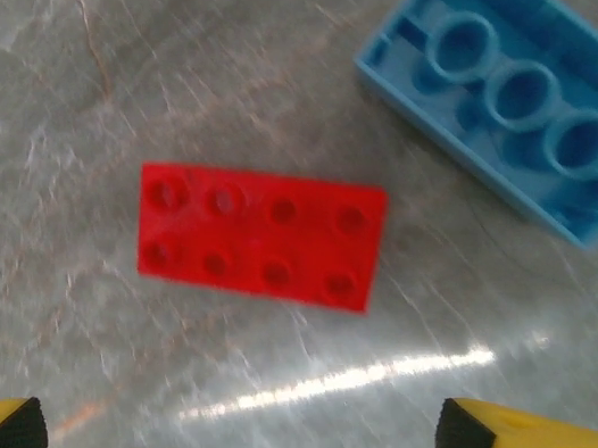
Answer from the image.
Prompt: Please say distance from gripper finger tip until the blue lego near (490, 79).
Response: roughly 89 mm

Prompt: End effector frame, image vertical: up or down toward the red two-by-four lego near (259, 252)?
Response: up

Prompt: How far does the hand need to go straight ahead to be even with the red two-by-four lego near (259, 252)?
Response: roughly 35 mm

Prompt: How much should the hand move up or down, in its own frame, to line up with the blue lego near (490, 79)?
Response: up 65 mm

